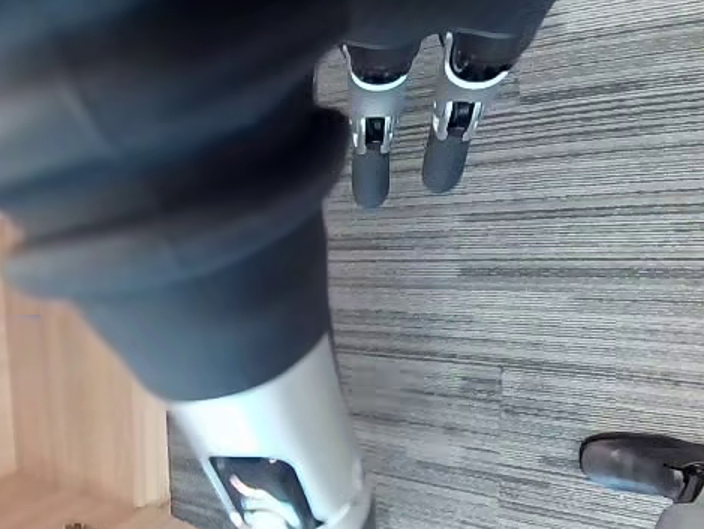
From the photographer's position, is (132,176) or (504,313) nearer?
(132,176)

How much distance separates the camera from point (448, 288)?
61.8 centimetres

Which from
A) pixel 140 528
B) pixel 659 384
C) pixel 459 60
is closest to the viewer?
pixel 459 60

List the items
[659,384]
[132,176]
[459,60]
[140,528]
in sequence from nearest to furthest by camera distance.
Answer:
[132,176] < [459,60] < [659,384] < [140,528]

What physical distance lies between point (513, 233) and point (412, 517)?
1.403ft

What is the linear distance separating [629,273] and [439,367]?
0.25m

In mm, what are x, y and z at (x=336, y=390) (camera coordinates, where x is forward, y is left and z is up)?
(74, 3, -21)

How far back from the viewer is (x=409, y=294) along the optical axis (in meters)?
0.64

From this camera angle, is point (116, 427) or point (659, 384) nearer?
point (659, 384)

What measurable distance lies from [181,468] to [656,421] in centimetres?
74.4

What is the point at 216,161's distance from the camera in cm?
4.7

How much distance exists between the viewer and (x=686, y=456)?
0.52 m

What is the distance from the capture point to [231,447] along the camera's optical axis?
0.07 meters

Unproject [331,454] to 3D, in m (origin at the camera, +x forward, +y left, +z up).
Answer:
(0.074, 0.003, -0.032)

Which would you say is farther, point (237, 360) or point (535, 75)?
point (535, 75)

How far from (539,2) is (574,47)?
1.866ft

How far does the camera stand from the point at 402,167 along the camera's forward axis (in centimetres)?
63.5

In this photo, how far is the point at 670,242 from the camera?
1.733ft

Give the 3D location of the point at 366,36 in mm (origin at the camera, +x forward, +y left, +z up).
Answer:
(65, -2, 31)

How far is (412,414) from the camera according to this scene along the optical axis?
0.64 meters

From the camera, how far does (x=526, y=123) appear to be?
578 millimetres

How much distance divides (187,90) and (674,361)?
628mm

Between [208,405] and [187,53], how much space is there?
0.04 metres
